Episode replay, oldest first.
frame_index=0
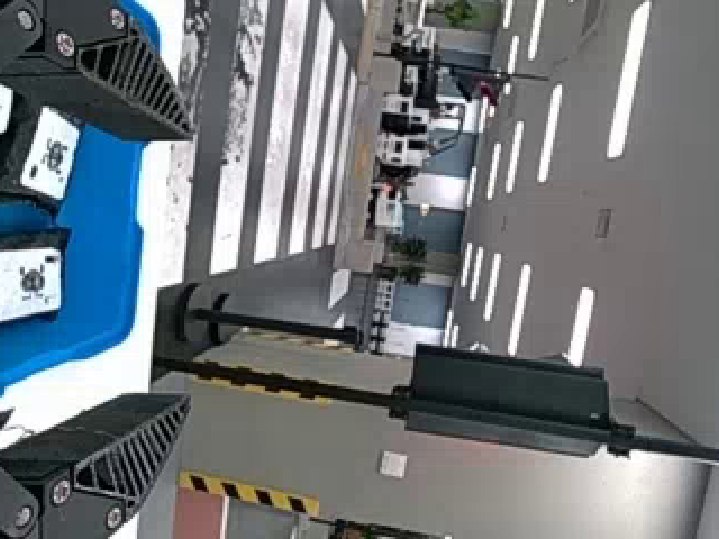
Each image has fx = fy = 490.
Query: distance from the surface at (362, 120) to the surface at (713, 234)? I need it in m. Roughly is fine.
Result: 5.3 m.
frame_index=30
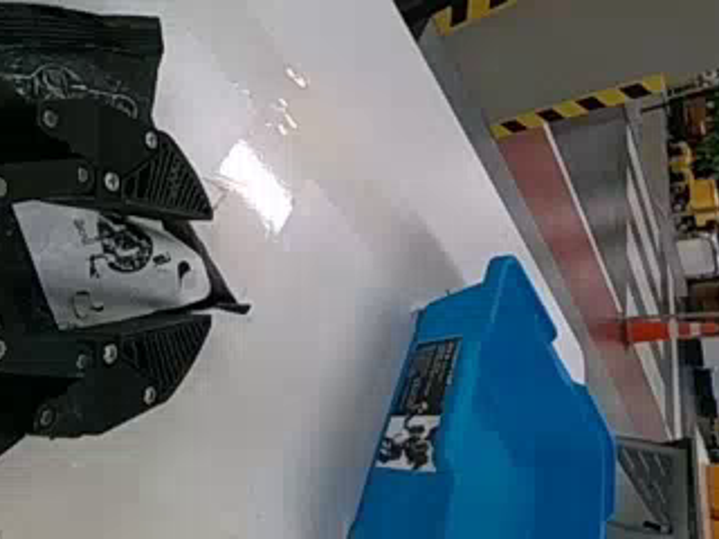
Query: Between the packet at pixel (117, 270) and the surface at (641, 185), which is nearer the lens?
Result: The packet at pixel (117, 270).
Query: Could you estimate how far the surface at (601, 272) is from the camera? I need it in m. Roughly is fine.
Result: 4.1 m.
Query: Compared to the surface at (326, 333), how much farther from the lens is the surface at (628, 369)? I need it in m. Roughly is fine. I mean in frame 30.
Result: 4.2 m.
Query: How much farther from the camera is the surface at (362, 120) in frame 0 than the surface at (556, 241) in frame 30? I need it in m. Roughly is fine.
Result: 3.9 m.
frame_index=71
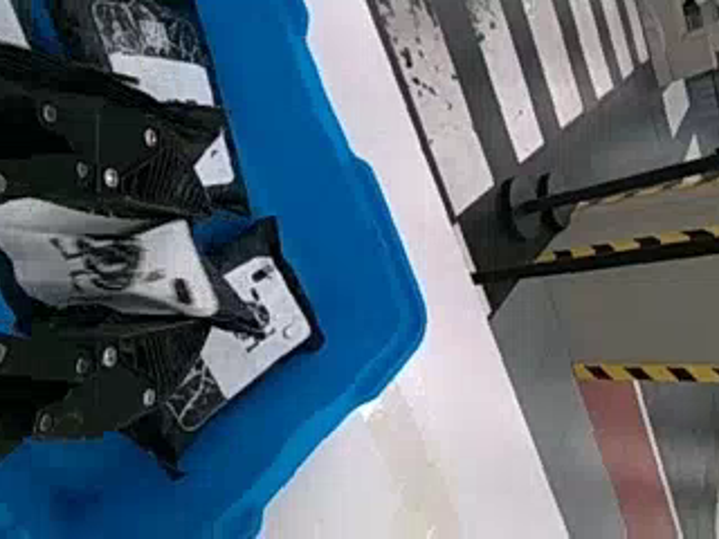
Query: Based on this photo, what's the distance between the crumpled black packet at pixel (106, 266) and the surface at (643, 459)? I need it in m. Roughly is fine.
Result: 3.9 m.
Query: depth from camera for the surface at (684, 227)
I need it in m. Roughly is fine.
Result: 2.1 m.
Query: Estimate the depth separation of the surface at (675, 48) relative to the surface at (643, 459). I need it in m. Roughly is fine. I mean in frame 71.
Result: 2.7 m.
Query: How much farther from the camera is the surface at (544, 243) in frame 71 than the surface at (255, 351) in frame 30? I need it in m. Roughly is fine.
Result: 2.3 m.
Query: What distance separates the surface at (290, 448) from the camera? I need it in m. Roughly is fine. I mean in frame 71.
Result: 0.2 m.
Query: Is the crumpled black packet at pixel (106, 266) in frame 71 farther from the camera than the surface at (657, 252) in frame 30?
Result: No.
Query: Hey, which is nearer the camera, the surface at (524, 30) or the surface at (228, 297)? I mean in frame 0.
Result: The surface at (228, 297).
